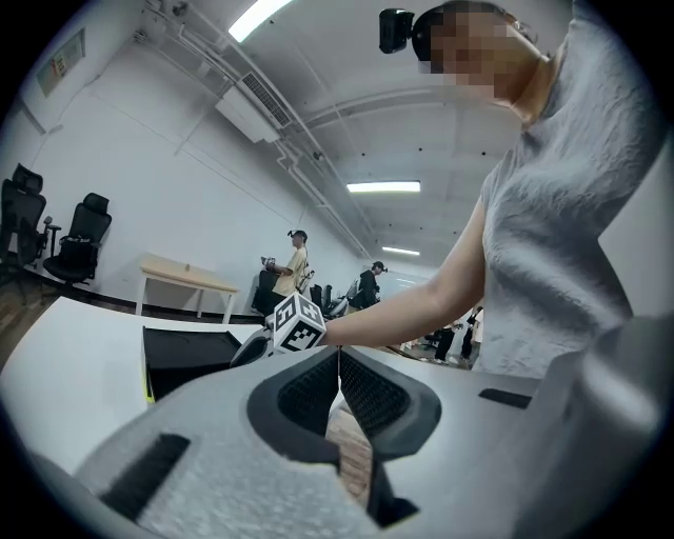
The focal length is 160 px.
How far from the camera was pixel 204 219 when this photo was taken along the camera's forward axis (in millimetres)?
1725

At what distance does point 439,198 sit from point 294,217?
3.14 metres

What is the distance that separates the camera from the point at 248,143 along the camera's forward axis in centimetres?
189.4

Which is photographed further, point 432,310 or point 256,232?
point 256,232

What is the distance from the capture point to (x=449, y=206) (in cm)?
302.8

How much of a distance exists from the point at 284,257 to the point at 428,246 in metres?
4.67

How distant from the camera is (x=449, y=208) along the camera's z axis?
3.09m

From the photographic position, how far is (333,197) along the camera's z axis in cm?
379.7

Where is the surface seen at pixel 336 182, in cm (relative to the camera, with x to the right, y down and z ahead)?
(-4.1, -202.9, 335.5)

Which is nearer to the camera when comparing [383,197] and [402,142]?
[402,142]

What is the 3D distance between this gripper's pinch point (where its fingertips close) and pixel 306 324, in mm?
123

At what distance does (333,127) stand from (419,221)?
3.25 metres

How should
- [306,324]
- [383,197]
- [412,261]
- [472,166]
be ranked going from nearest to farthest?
[306,324] → [472,166] → [383,197] → [412,261]

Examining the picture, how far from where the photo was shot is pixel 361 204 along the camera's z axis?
4.24 m

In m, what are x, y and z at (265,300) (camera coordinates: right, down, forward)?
(-1.228, 0.498, 2.545)

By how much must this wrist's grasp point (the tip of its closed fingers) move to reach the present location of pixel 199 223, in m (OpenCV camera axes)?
(-1.851, -0.688, 1.566)

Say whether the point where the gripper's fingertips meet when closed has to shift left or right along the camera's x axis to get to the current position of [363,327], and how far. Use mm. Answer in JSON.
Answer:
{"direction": "right", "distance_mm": 36}

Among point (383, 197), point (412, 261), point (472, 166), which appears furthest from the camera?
point (412, 261)

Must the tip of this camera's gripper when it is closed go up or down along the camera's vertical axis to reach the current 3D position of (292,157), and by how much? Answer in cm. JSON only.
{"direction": "up", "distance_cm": 178.5}

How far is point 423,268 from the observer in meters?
5.04

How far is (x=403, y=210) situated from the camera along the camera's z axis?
150.40 inches

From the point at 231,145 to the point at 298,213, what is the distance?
1.79 meters

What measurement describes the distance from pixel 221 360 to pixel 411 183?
2.49 m

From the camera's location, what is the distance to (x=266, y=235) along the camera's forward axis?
8.797 feet

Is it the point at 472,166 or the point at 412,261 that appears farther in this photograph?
the point at 412,261

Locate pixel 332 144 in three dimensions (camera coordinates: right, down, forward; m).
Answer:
(-0.107, -2.272, 2.408)

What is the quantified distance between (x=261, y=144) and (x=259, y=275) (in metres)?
2.26
